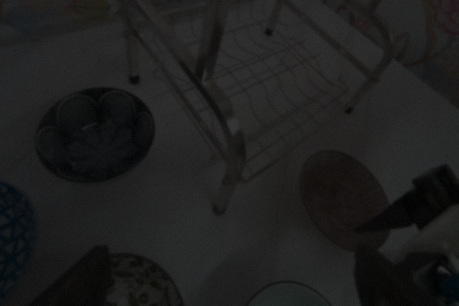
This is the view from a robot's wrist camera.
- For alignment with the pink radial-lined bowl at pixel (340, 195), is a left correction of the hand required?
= No
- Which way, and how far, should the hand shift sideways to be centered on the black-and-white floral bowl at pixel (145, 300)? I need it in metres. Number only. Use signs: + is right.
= -0.08
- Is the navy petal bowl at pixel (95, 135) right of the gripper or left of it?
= left
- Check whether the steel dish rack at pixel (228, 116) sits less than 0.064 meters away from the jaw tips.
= No
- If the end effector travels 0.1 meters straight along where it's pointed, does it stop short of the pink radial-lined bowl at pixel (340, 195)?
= Yes
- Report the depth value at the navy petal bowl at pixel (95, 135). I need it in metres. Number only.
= 0.31
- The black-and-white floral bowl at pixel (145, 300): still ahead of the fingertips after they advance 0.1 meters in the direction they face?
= No
